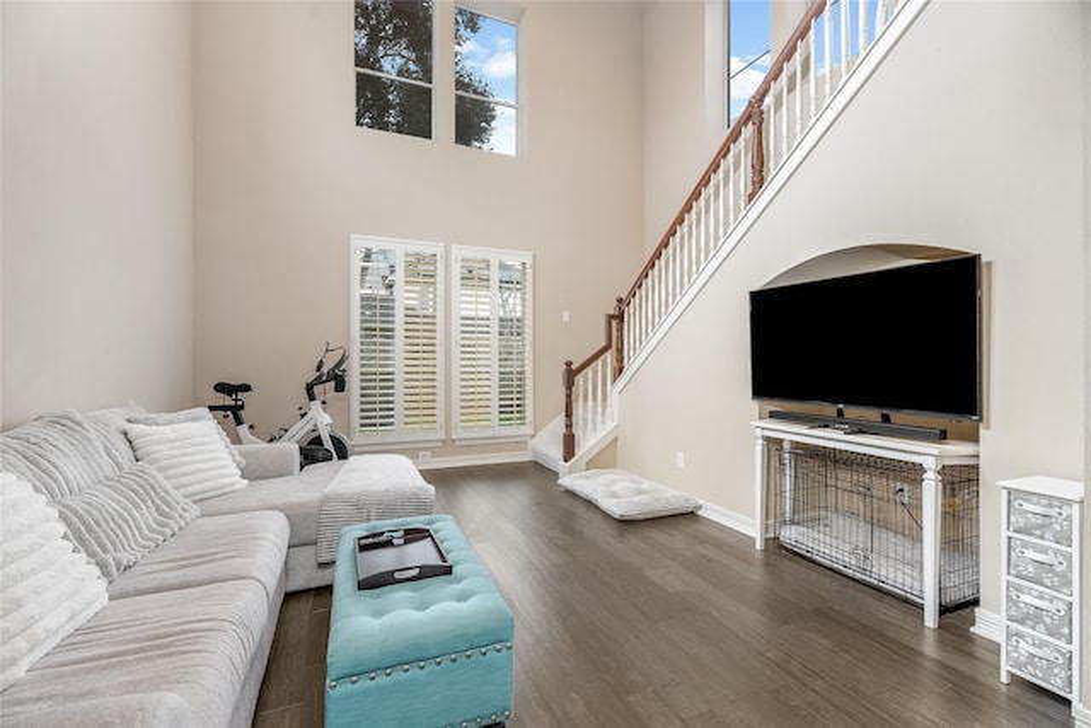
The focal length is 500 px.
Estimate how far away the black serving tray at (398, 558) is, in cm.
192.5
